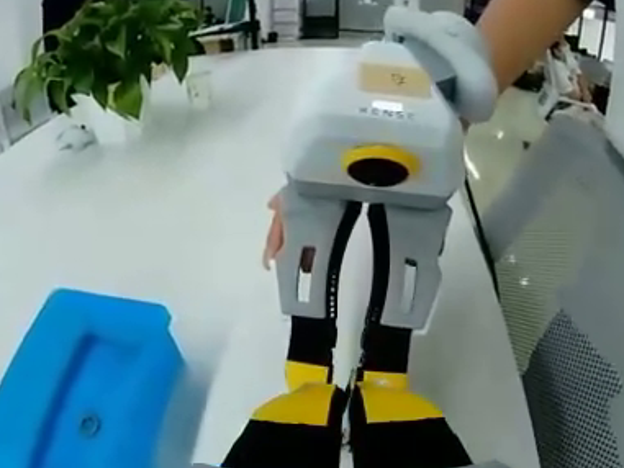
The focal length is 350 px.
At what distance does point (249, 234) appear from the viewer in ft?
1.206

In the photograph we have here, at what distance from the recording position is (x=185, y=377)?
232mm

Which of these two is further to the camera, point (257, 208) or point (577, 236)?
point (257, 208)

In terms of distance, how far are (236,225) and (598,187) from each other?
36.9cm

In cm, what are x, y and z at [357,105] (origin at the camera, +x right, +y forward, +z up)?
(1.5, 11.0, 4.3)

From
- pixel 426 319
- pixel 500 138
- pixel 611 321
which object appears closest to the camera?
pixel 426 319

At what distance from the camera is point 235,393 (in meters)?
0.222

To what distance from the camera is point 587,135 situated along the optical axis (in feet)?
0.767

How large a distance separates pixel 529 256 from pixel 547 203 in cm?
5.6

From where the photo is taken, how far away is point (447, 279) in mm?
301

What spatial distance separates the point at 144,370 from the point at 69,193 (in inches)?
17.25

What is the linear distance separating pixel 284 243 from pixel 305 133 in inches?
2.62

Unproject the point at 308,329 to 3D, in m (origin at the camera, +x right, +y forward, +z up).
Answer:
(-0.002, 0.159, -0.045)

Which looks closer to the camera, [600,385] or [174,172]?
[600,385]

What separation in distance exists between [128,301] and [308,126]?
0.622 feet

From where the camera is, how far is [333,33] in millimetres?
5587

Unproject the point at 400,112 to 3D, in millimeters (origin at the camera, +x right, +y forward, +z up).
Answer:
(29, 109, 41)

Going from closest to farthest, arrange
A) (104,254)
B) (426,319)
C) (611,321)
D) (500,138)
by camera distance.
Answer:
(426,319), (611,321), (104,254), (500,138)

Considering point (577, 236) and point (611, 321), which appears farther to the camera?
point (577, 236)

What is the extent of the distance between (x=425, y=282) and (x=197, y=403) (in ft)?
0.577

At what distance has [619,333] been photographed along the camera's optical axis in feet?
0.577

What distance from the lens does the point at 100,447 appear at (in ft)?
0.576

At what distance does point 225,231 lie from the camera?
373 millimetres
